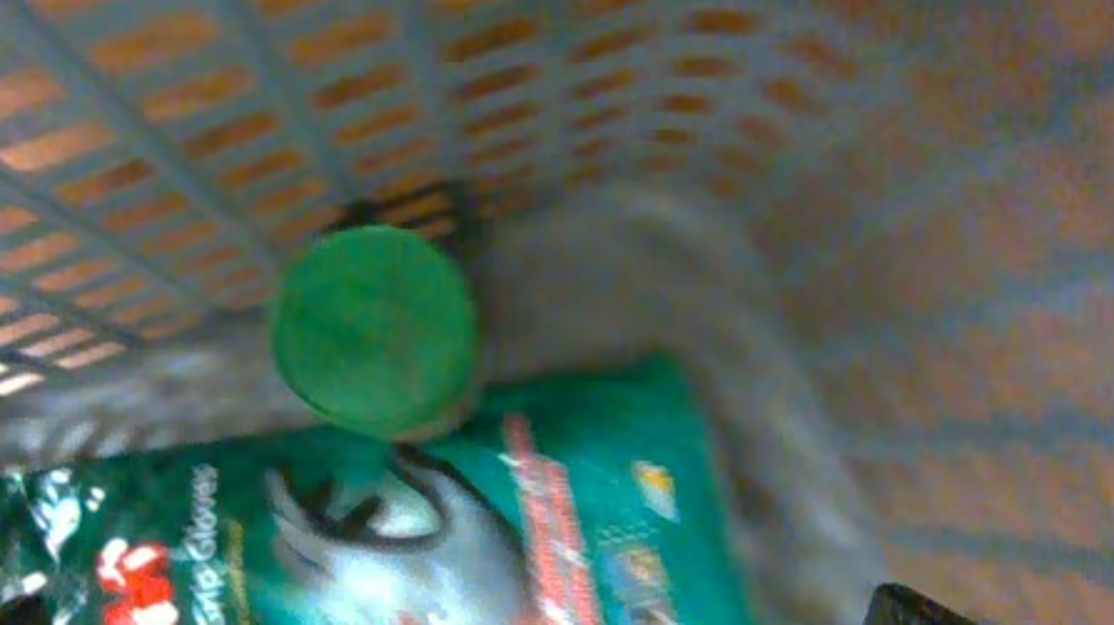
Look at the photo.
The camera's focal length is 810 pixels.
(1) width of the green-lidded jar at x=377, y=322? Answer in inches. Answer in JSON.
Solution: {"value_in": 2.6}
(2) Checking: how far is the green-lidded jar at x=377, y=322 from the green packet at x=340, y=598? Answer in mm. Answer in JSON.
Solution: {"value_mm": 110}
